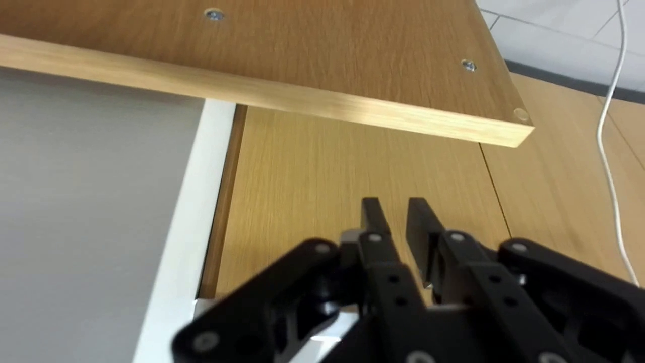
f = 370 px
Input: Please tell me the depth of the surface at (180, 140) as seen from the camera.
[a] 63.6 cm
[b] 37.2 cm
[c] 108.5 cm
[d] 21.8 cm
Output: d
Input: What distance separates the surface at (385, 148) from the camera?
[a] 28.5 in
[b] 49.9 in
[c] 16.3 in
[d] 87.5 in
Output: a
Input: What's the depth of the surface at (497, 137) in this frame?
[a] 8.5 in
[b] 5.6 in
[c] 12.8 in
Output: a
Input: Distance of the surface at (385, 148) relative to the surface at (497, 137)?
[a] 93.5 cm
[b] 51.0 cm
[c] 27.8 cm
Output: b
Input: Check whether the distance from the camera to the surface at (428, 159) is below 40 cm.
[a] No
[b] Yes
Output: a
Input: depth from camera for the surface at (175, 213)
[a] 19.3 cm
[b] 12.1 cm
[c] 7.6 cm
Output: a
